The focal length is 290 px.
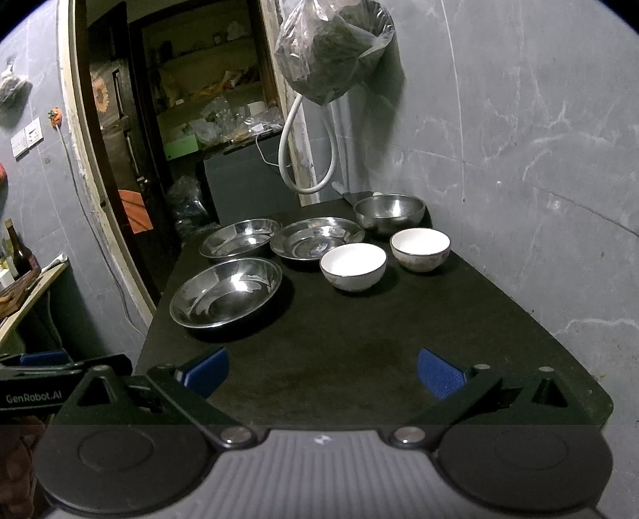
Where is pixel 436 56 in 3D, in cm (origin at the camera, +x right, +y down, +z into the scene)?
(15.6, -30.4, 30.5)

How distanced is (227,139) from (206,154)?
0.181 metres

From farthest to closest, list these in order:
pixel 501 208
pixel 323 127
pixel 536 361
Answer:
pixel 323 127
pixel 501 208
pixel 536 361

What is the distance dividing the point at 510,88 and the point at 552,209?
5.30 inches

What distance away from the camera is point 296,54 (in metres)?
0.450

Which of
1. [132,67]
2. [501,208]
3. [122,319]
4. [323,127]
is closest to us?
[501,208]

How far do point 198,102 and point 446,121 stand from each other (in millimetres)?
1983

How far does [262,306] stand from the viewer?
348 millimetres

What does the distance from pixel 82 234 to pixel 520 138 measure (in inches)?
47.43

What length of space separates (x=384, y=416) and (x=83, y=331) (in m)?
1.309

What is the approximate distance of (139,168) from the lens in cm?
139.6

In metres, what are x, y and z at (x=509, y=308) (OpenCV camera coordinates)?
(0.223, 0.039, 0.305)

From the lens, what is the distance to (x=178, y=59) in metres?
1.462

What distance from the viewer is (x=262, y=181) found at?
1263 millimetres

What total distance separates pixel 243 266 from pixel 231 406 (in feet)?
0.789

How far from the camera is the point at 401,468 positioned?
44mm

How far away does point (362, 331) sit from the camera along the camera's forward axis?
323mm

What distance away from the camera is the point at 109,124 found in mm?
1223

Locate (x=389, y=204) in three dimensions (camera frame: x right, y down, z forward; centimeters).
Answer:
(12.4, -13.3, 53.7)

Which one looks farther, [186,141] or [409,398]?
[186,141]

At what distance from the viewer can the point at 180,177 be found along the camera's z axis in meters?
1.861

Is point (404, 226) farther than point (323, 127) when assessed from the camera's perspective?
No

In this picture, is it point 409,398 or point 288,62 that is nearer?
point 409,398
